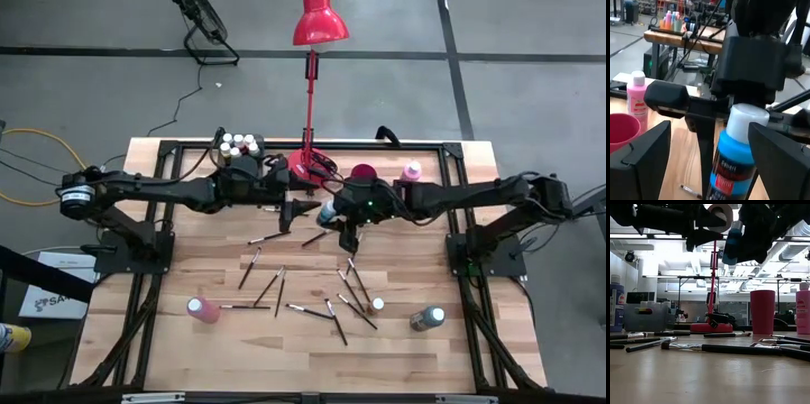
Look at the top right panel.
### For this frame, decide whether the end effector is aligned with the bottle near (733, 161) to within 17 mm. (Y/N)
N.

### How far does the TCP still need to travel forward to reach the level of the bottle near (733, 161)? Roughly is fine. Reply in plain English.
The gripper's remaining advance to be level with the bottle near (733, 161) is 12 mm.

